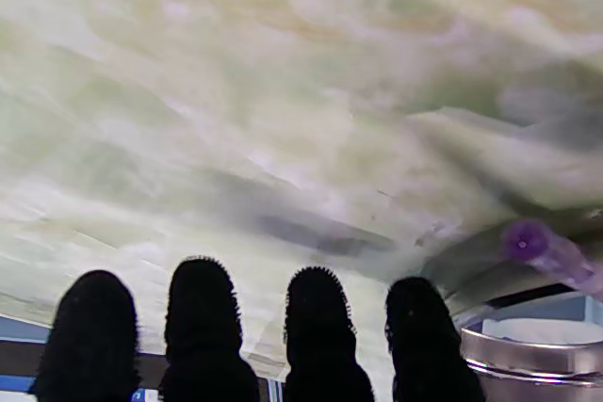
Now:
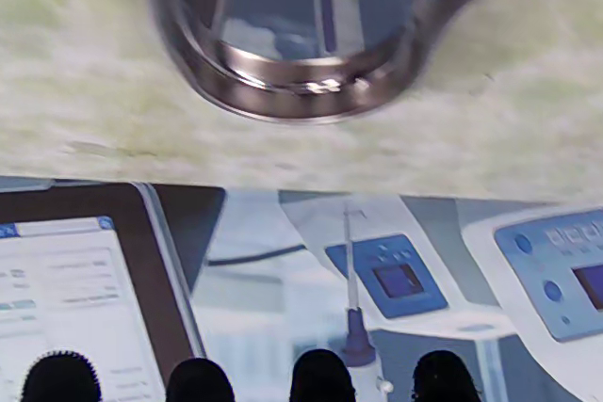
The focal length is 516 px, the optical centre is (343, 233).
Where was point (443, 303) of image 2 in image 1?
out of view
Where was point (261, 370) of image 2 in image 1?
out of view
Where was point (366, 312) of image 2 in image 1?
out of view
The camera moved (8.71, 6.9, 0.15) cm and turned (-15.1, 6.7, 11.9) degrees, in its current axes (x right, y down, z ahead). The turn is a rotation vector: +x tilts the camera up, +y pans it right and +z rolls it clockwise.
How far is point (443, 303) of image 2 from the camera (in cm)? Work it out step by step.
In image 1: out of view, so can't triangulate
Depth by eye ≈ 60.0 cm
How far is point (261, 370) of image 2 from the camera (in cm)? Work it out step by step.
In image 1: out of view, so can't triangulate
Depth by eye ≈ 51.8 cm
